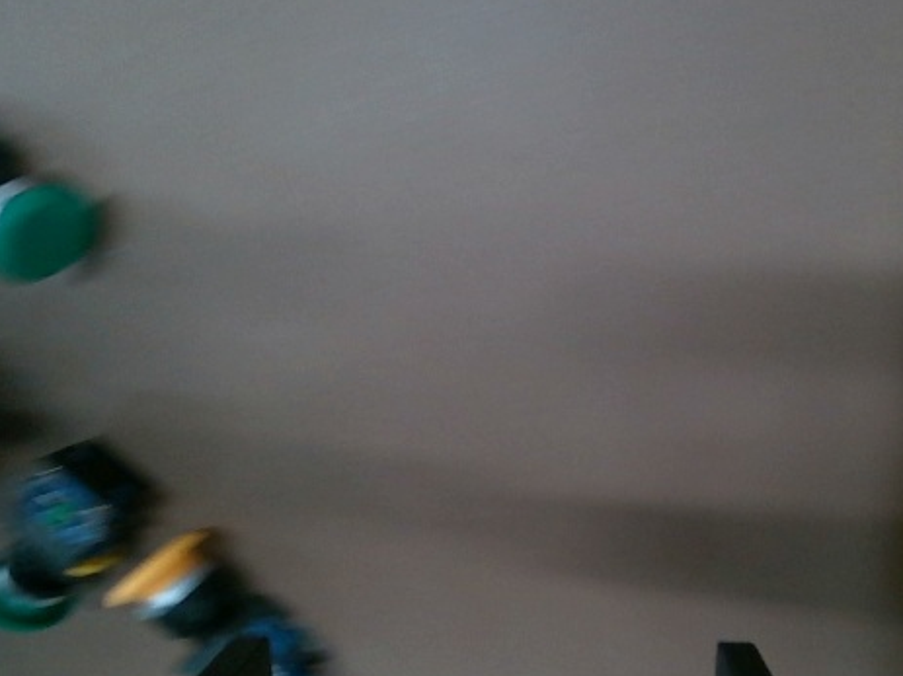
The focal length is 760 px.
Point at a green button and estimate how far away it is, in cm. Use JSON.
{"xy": [45, 226], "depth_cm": 26.5}
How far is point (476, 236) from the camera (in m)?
0.26
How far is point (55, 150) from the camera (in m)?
0.28
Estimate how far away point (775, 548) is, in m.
0.26
